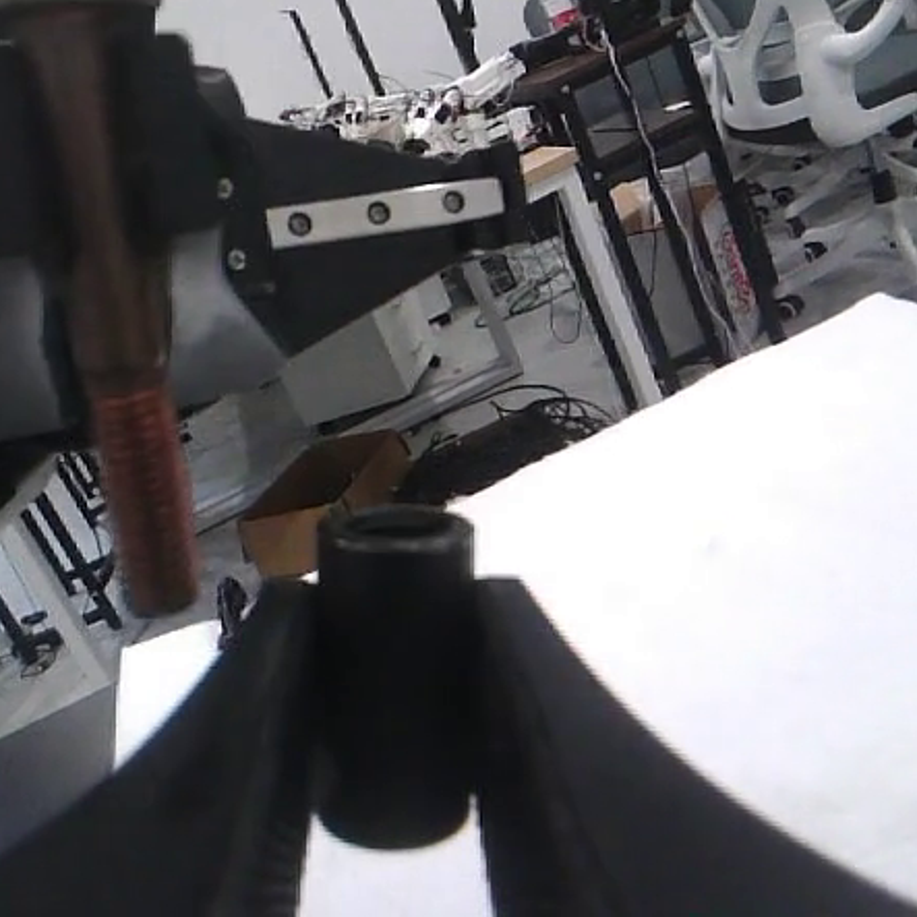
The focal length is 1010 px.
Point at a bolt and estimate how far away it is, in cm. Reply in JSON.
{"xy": [110, 336], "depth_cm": 10.4}
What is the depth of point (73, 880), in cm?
6.2
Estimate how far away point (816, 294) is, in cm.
250.4
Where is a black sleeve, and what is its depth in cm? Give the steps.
Position in the image: (394, 690)
Edge pixels: (392, 505), (400, 849)
Size in pixels = √((400 − 392)² + (849 − 505)²) = 344 px
Actual size ≈ 3.5 cm
Distance from the camera = focal length × actual size ÷ size in pixels = 1010 × 3.5 ÷ 344 = 10.3 cm
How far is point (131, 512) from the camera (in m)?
0.109
